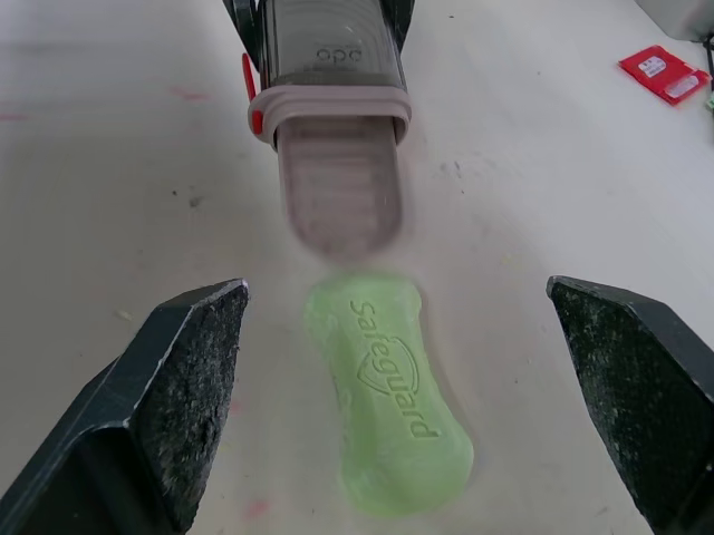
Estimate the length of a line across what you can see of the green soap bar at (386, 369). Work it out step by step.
True size ~ 8.8 cm
Endpoints: (365, 276), (418, 512)
Size in pixels = sqrt((418 - 365)**2 + (512 - 276)**2) = 242 px
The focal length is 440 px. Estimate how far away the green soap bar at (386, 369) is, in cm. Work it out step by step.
Depth = focal length * true size / size in pixels = 440 * 8.8 / 242 = 16.0 cm
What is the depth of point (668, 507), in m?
0.065
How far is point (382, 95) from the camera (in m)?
0.159
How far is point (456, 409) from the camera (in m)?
0.171
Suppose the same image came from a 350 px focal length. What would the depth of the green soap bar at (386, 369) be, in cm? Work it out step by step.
Depth = focal length * true size / size in pixels = 350 * 8.8 / 242 = 12.7 cm
